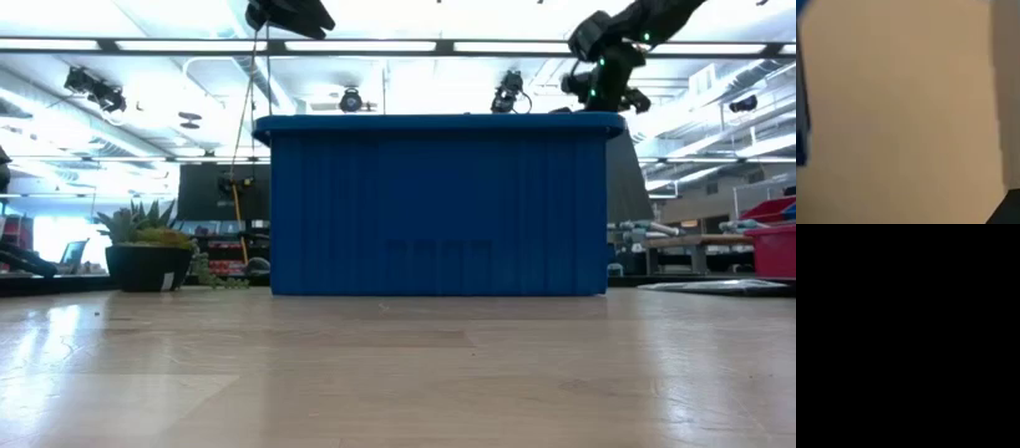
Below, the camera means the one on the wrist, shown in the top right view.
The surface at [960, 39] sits 24.5 in from the camera.
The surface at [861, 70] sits 21.5 in from the camera.
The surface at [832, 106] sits 19.6 in from the camera.
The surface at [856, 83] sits 20.8 in from the camera.
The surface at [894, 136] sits 19.0 in from the camera.
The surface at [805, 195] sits 16.5 in from the camera.
